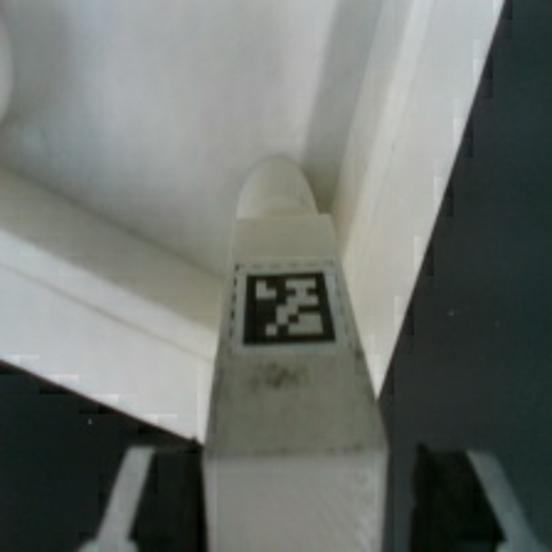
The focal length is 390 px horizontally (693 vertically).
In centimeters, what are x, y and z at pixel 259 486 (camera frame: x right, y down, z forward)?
(-0.3, 2.0, 6.4)

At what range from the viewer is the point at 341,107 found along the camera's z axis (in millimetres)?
149

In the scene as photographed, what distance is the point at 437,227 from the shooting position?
16.5 cm

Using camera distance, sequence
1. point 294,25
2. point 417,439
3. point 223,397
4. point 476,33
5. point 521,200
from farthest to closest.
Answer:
point 417,439
point 521,200
point 294,25
point 476,33
point 223,397

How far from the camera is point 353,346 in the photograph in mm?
80

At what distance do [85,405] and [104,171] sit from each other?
2.51 inches

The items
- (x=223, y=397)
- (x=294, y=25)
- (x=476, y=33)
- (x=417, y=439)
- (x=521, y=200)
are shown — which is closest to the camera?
(x=223, y=397)

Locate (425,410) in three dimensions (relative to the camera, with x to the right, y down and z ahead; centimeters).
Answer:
(6.9, 3.7, 18.7)

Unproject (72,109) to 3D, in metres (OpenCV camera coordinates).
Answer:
(-0.076, -0.033, 0.143)

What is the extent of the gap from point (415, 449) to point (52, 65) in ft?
0.59

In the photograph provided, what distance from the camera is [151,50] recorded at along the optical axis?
14.0 cm

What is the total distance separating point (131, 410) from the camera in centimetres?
14.2

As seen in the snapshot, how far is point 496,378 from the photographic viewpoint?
0.18 metres

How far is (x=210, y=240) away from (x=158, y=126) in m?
0.03

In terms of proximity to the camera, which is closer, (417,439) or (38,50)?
(38,50)

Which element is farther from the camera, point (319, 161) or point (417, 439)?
point (417, 439)

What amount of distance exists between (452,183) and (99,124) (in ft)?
0.46

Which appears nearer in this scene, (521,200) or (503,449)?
(521,200)

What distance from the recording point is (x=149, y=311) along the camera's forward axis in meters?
0.13

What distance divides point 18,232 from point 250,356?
0.308 feet

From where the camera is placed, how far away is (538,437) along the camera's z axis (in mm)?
196

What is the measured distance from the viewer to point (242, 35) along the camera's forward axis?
141mm

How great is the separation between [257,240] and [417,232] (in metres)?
0.06
